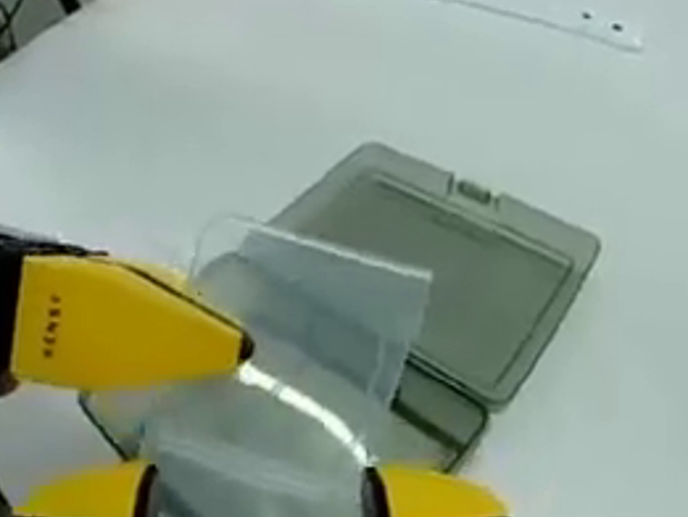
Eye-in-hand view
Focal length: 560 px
Depth to the surface at x=11, y=151, please.
495 mm
Depth to the surface at x=517, y=273, please.
291 mm
Depth to the surface at x=177, y=170, please.
421 mm
Depth to the surface at x=64, y=278, please.
100 mm
Depth to the surface at x=404, y=233, please.
320 mm
Depth to the surface at x=180, y=331, please.
109 mm
